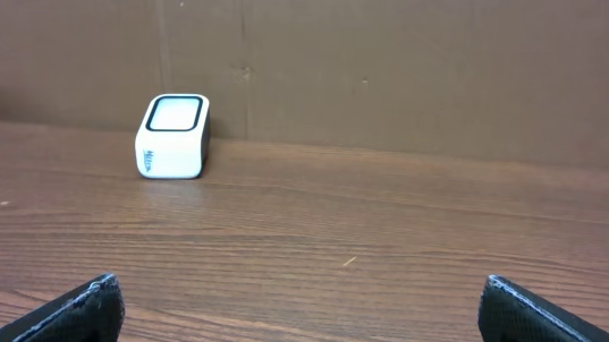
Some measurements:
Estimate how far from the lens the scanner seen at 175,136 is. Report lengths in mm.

Looking through the camera, the scanner seen at 175,136 is about 504 millimetres away.

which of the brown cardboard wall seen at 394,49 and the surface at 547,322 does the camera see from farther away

Of the brown cardboard wall seen at 394,49 and the surface at 547,322, the one with the larger depth is the brown cardboard wall seen at 394,49.

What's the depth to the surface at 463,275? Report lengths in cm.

From the viewpoint of this photo, the surface at 463,275 is 36.8 centimetres away.

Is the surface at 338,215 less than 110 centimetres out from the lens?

yes

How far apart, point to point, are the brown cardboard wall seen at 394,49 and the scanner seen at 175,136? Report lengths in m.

The direct distance between the brown cardboard wall seen at 394,49 and the scanner seen at 175,136 works out to 0.351 metres.

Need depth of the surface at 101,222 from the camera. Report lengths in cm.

The surface at 101,222 appears at a camera distance of 42.6 centimetres.

